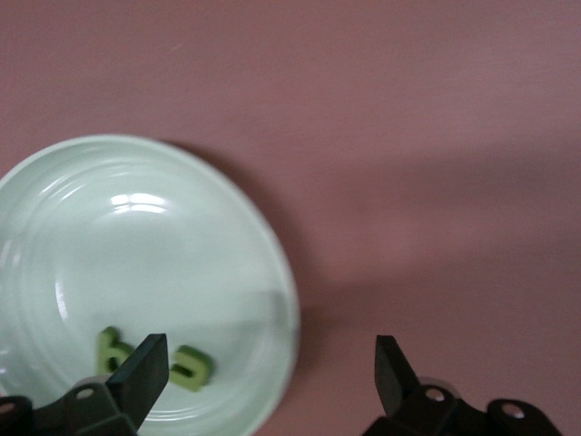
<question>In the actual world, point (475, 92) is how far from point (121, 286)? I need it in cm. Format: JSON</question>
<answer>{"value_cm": 23.5}</answer>
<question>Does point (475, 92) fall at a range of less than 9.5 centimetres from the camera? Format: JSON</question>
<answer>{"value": false}</answer>
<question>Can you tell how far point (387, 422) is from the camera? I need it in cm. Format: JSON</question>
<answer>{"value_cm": 8.5}</answer>
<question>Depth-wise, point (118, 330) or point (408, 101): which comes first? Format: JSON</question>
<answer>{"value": "point (408, 101)"}</answer>
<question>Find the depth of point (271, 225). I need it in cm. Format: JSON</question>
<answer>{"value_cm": 20.7}</answer>
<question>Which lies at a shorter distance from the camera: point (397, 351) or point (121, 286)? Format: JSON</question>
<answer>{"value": "point (397, 351)"}</answer>
